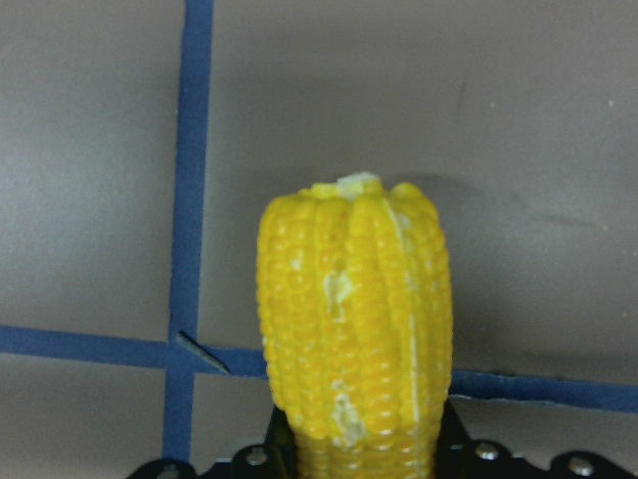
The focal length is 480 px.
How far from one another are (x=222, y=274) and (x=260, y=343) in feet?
0.098

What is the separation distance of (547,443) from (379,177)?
0.393 feet

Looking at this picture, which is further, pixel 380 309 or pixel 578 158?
pixel 578 158

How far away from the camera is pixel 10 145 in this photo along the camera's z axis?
172 millimetres

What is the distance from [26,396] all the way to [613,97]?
24.2 cm

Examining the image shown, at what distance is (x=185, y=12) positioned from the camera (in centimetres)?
16.0

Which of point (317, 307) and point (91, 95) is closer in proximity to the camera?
point (317, 307)

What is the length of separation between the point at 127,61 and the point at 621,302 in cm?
19.4

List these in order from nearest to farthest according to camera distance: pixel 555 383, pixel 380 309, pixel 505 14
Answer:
pixel 380 309 < pixel 505 14 < pixel 555 383

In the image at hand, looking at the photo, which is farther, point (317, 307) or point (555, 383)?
point (555, 383)

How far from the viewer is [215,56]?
162 millimetres

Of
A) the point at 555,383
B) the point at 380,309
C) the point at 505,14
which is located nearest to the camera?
the point at 380,309

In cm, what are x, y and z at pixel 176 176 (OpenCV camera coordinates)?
(-5.1, -2.3, 17.2)

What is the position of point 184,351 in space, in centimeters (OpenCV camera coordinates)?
(-5.1, 4.3, 18.3)

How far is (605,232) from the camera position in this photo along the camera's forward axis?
0.168m

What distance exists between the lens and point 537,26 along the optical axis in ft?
0.510

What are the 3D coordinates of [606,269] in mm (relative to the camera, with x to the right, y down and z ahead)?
(103, 11, 169)

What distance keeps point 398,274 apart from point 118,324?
11.8cm

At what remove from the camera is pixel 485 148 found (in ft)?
0.538

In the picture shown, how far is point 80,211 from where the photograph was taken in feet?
0.575

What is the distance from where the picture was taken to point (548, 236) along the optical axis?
0.169 metres

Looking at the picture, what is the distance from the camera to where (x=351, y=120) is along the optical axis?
164mm

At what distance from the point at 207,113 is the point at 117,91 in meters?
0.032
